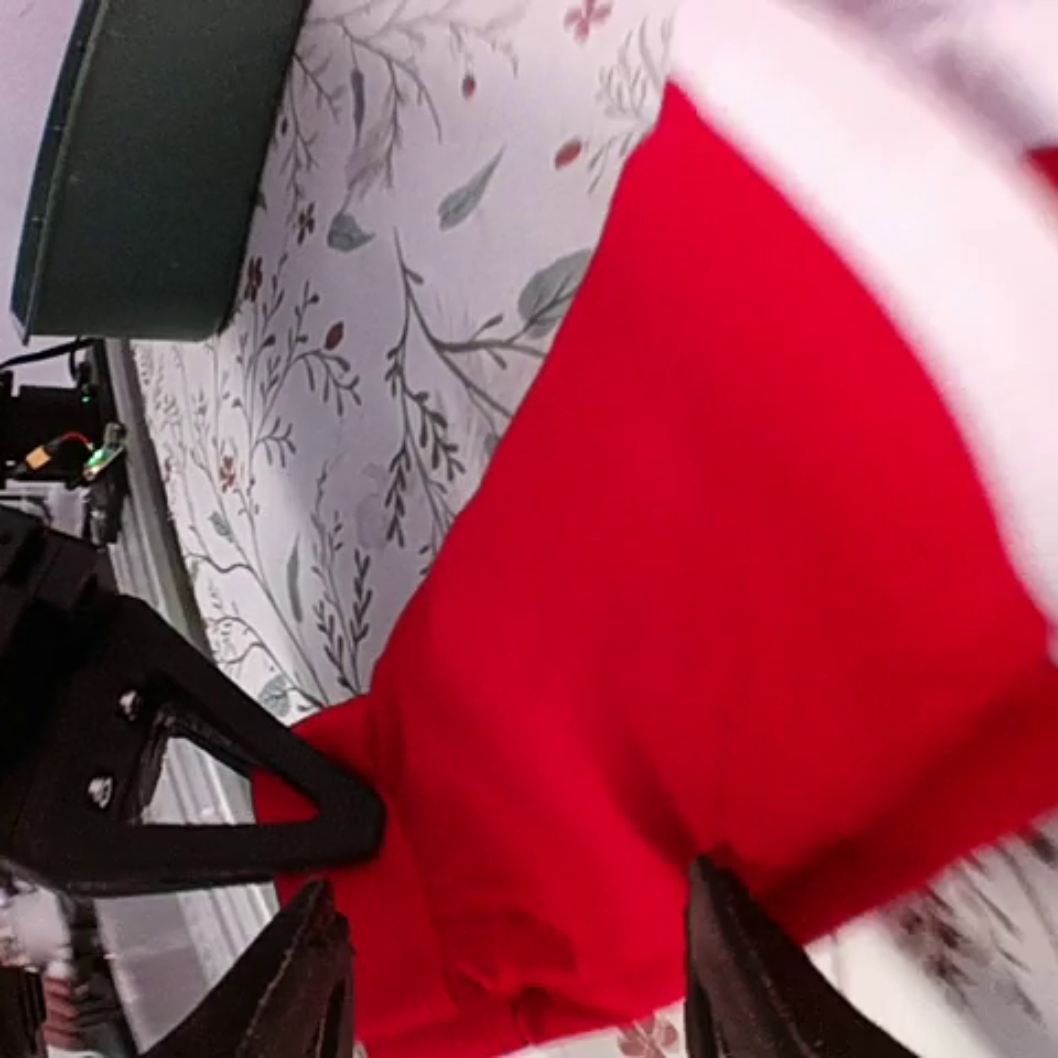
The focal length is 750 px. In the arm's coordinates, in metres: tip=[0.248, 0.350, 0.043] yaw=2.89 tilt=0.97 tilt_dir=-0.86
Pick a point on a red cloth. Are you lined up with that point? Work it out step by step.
Red cloth: pixel (726, 616)
Spot straight below the gripper: (659, 848)
Offset right in the image: about 0.011 m
Offset up in the image: about 0.039 m
Image right, in the arm's axes = (cos(yaw), sin(yaw)) = (cos(2.89), sin(2.89)) = (-0.969, 0.249)
Image up, in the arm's axes = (-sin(yaw), cos(yaw)) = (-0.249, -0.969)
Move = offset right * image right + offset up * image up = 0.011 * (-0.969, 0.249) + 0.039 * (-0.249, -0.969) = (-0.020, -0.035) m
New position = tip + move = (0.248, 0.350) + (-0.020, -0.035) = (0.228, 0.315) m
Distance to move = sqrt((-0.020)^2 + (-0.035)^2) = 0.040 m
Lined up (within 0.02 m)? 0.040 >= 0.02, so no
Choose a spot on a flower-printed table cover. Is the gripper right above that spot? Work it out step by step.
Flower-printed table cover: pixel (455, 137)
Spot straight below the gripper: (659, 848)
Offset right in the image: about -0.064 m
Offset up in the image: about 0.156 m
Image right, in the arm's axes = (cos(yaw), sin(yaw)) = (cos(2.89), sin(2.89)) = (-0.969, 0.249)
Image up, in the arm's axes = (-sin(yaw), cos(yaw)) = (-0.249, -0.969)
Move = offset right * image right + offset up * image up = -0.064 * (-0.969, 0.249) + 0.156 * (-0.249, -0.969) = (0.023, -0.167) m
New position = tip + move = (0.248, 0.350) + (0.023, -0.167) = (0.271, 0.183) m
Distance to move = sqrt(0.023^2 + (-0.167)^2) = 0.169 m
Lined up (within 0.02 m)? 0.169 >= 0.02, so no
